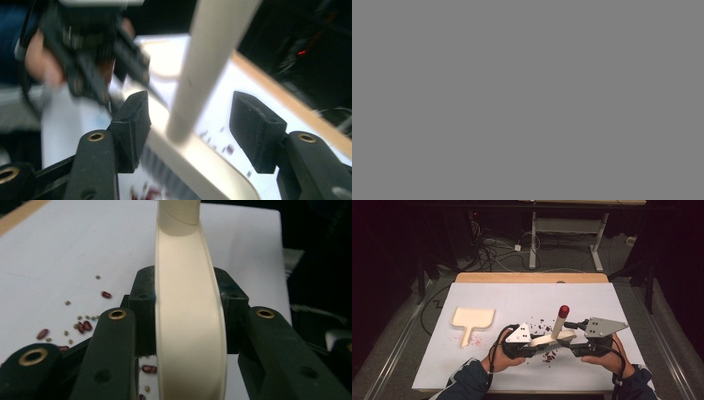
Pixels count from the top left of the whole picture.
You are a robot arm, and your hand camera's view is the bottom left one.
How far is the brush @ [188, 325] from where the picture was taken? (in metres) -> 0.078 m.
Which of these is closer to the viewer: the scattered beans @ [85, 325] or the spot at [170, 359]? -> The spot at [170, 359], it seems.
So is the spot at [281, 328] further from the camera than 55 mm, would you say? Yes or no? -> yes
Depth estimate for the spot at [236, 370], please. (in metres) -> The spot at [236, 370] sits about 0.204 m away.
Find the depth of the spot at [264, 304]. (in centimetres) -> The spot at [264, 304] sits about 25.9 cm away.
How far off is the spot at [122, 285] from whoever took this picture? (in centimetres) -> Roughly 28.1 cm from the viewpoint.
